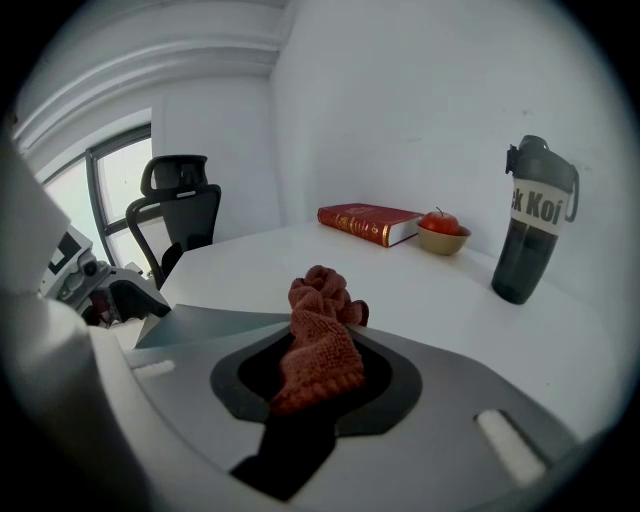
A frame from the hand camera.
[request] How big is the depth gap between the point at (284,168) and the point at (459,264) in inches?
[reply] It's 33.5 in farther away.
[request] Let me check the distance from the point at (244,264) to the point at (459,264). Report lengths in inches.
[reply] Roughly 16.2 in.
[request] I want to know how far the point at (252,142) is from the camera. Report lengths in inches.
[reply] The camera is 43.2 in from the point at (252,142).
